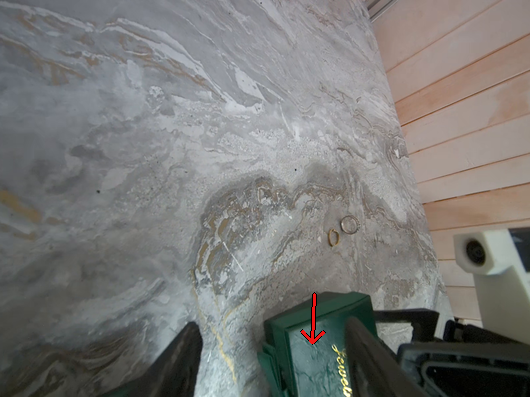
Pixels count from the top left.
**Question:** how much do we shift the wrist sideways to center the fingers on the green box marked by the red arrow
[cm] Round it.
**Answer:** Probably 3 centimetres right.

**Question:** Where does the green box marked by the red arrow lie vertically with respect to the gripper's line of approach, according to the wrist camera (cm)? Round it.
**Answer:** The green box marked by the red arrow is 6 centimetres down.

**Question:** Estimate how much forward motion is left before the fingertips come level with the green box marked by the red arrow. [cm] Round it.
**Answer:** Around 3 centimetres to go.

